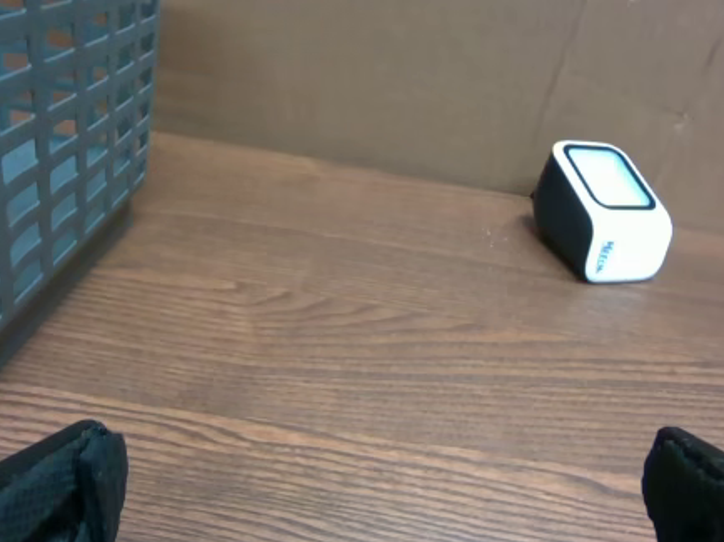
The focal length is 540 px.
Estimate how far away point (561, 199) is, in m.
0.497
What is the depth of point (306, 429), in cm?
29.7
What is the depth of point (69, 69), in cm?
26.5
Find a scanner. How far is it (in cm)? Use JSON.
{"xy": [603, 212], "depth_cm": 46.1}
